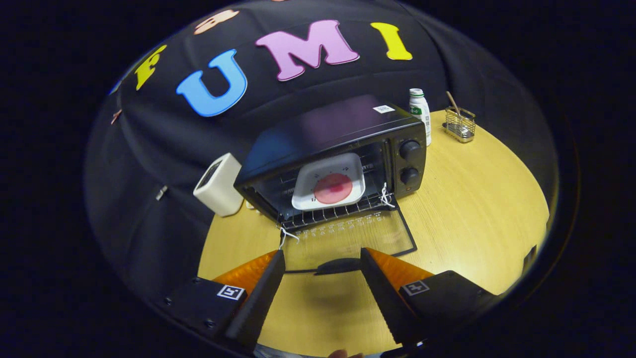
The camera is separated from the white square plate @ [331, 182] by 12.7 in.
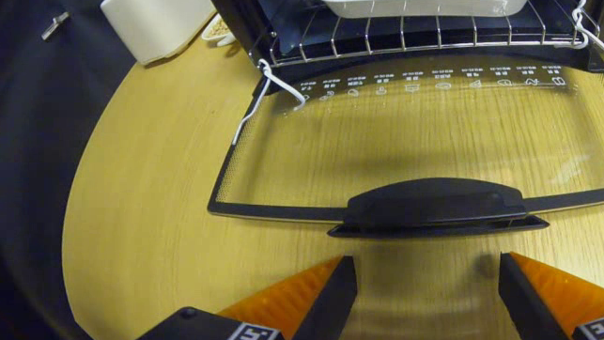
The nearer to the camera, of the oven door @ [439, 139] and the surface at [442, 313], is the surface at [442, 313].
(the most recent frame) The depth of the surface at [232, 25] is 8.3 in.
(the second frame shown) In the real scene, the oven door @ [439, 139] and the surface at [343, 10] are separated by 4.8 in, point to point.
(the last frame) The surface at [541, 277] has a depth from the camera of 3.7 in.
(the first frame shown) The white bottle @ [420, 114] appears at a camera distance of 13.4 in.
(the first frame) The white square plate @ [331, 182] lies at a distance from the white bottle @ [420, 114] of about 12.8 in.
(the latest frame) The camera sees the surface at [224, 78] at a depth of 12.8 in.
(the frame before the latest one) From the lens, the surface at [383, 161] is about 9.8 in away.
